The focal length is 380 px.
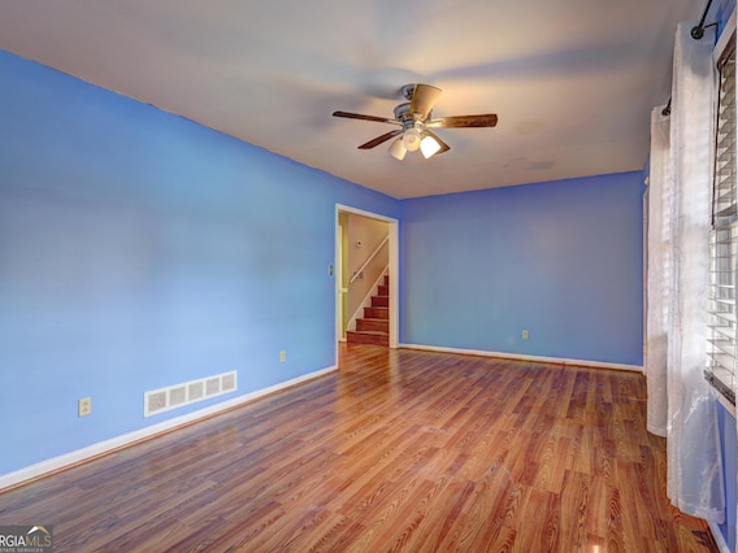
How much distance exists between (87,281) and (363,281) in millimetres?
5140

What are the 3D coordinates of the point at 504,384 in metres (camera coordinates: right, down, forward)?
(1.48, 1.18, 4.09)

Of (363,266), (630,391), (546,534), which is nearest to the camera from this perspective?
(546,534)

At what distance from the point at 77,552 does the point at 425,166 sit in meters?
4.12

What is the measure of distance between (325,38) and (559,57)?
1.34m

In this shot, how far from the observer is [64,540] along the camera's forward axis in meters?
1.79

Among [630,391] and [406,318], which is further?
[406,318]

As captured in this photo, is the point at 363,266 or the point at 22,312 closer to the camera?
the point at 22,312

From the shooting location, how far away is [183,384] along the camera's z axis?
10.3ft

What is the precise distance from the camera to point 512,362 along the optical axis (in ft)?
16.7

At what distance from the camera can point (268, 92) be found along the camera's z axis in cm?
268

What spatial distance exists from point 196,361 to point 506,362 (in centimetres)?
381

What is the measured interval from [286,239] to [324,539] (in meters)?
2.95

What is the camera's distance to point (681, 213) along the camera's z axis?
1.66 meters

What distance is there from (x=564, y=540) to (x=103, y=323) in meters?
2.97

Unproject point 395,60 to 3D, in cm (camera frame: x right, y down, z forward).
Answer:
(16, -126, 223)

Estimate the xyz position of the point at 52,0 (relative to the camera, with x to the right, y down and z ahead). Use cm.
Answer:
(-146, -128, 184)

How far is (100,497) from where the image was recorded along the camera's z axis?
214cm

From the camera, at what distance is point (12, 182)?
2294 millimetres

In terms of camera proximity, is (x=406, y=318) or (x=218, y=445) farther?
(x=406, y=318)

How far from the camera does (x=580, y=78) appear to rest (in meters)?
2.40

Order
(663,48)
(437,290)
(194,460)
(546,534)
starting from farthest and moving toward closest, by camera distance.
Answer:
(437,290) > (194,460) > (663,48) > (546,534)

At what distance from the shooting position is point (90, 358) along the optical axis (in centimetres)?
260
